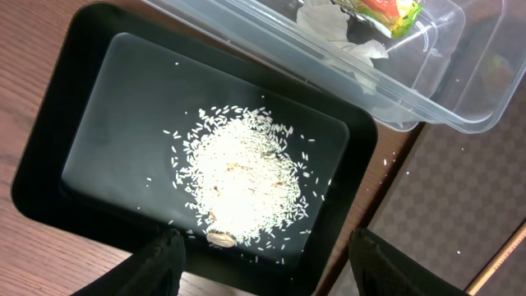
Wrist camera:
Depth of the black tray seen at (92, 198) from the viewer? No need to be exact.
26 cm
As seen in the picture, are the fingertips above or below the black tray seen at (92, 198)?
below
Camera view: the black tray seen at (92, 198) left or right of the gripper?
left
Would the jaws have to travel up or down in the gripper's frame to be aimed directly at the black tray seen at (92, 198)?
down
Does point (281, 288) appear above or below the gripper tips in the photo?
below
